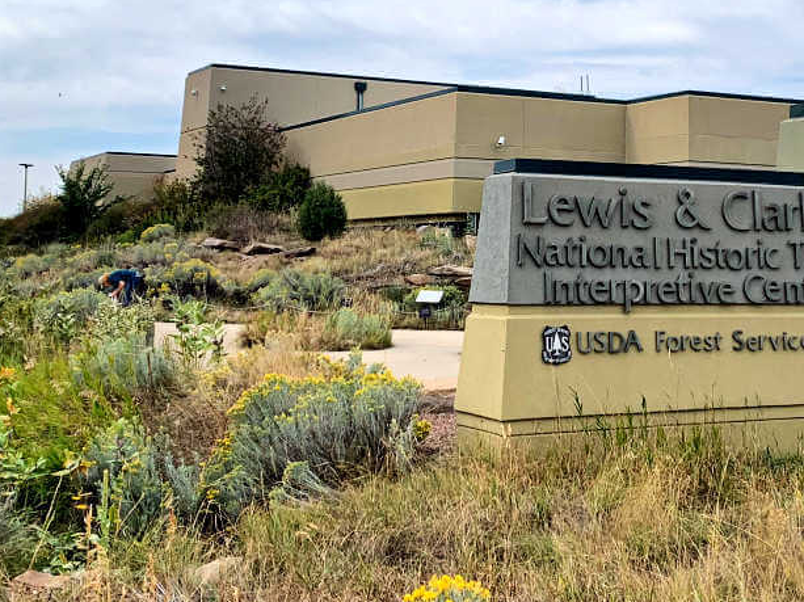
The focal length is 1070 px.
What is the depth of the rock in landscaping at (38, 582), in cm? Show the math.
Edge pixels: (13, 578), (67, 585)
Physical size ≈ 23.1 cm
Size in pixels = sqrt((67 - 13)^2 + (585 - 578)^2) = 54 px
Depth = focal length * physical size / size in pixels = 1070 * 23.1 / 54 = 457.7 cm
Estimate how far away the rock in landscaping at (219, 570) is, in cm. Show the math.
Edge pixels: (189, 579), (242, 562)
Physical size ≈ 23.3 cm
Size in pixels = sqrt((242 - 189)^2 + (579 - 562)^2) = 56 px
Depth = focal length * physical size / size in pixels = 1070 * 23.3 / 56 = 445.2 cm
